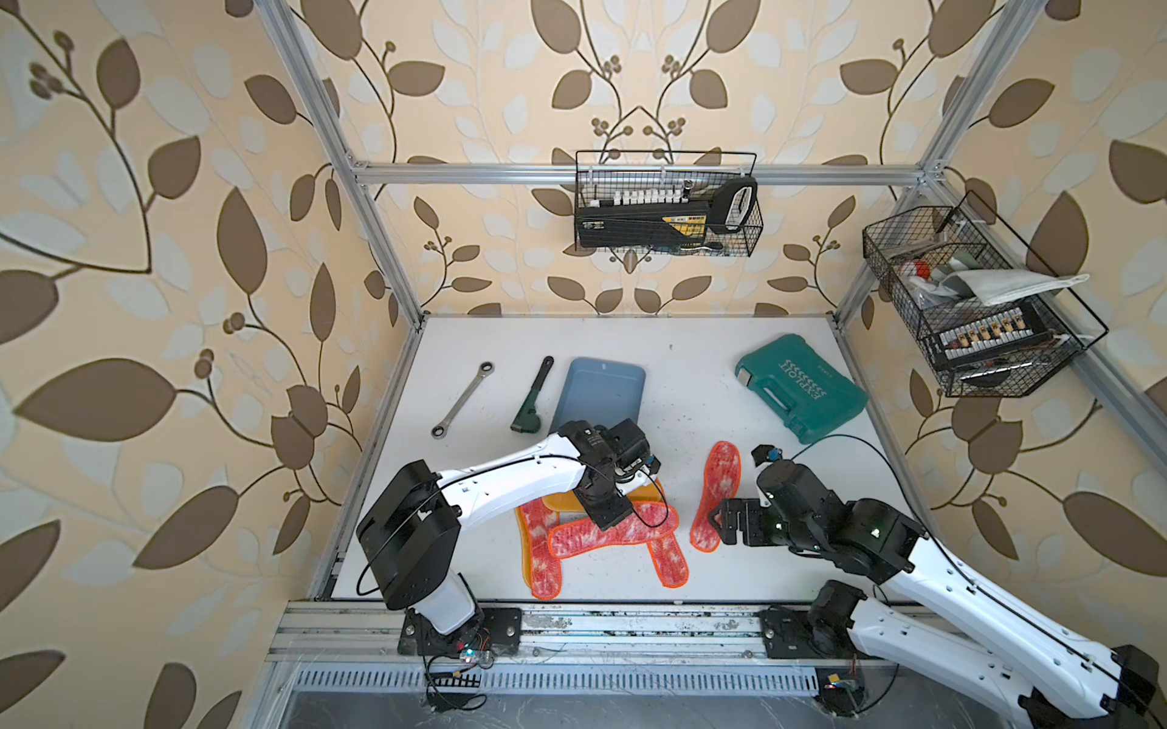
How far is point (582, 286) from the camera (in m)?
1.187
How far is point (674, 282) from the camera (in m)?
1.176
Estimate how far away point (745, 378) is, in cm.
105.2
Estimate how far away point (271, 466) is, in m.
0.752
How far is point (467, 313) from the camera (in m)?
1.270
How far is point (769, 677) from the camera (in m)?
0.718
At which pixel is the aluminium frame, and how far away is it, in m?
(407, 305), 1.206 m
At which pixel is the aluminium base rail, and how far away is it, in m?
(568, 648), 0.743 m
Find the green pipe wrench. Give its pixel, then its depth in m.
(527, 420), 1.011 m
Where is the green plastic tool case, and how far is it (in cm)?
(816, 401), 99.9 cm
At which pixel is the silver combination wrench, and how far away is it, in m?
(439, 432), 1.002 m
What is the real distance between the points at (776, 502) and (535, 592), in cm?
46.3
